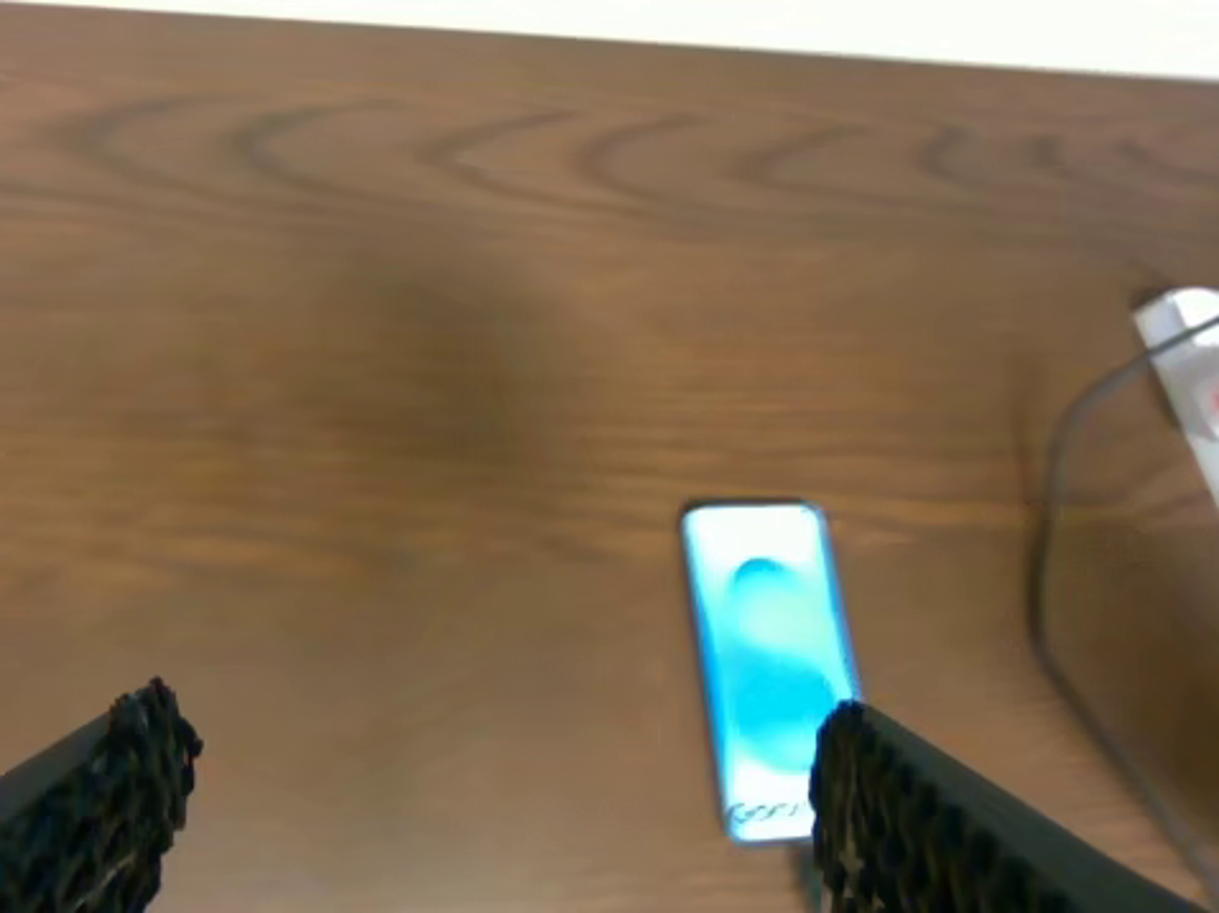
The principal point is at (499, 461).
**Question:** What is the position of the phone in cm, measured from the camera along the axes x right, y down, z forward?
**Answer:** (13.3, 9.1, 40.0)

